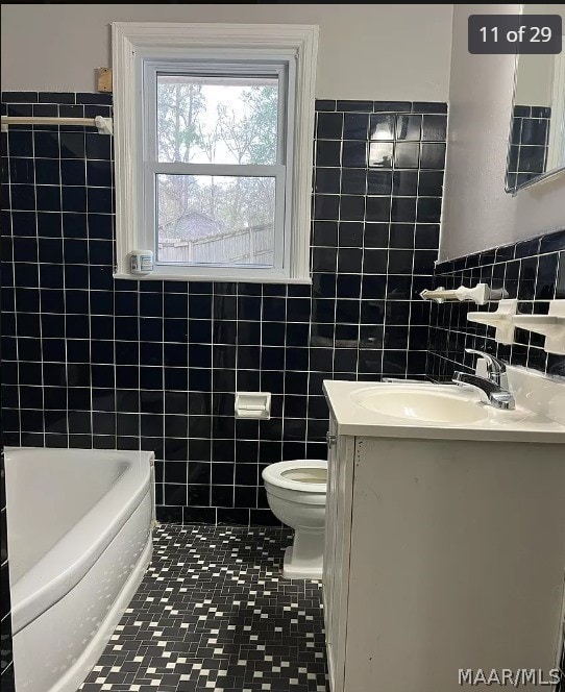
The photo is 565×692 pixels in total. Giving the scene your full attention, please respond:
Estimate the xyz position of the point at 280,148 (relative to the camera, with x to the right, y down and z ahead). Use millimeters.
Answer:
(-8, -975, 2516)

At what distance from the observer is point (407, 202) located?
247cm

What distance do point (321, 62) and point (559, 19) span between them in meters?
1.26

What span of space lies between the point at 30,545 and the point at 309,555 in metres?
1.20

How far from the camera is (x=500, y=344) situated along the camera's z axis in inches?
65.4

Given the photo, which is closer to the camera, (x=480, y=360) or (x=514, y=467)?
(x=514, y=467)

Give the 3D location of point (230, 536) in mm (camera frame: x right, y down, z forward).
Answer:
(-255, 941, 2521)

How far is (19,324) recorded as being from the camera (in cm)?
255

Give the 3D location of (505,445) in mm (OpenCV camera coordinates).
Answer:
(512, 229, 1174)

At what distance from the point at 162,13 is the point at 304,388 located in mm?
1892

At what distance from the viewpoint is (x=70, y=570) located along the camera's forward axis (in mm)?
1472

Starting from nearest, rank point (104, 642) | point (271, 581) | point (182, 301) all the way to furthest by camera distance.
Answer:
point (104, 642)
point (271, 581)
point (182, 301)

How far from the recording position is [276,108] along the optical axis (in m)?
2.51

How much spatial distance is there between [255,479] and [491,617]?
1534 millimetres

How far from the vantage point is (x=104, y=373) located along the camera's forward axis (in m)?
2.58

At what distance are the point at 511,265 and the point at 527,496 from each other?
2.46ft

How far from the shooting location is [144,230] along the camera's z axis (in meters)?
2.55

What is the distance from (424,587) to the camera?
4.00 ft

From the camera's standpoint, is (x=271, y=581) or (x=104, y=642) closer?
(x=104, y=642)

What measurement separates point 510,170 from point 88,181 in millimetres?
1880

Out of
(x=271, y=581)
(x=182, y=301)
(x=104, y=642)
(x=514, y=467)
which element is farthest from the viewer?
(x=182, y=301)

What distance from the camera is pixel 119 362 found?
101 inches
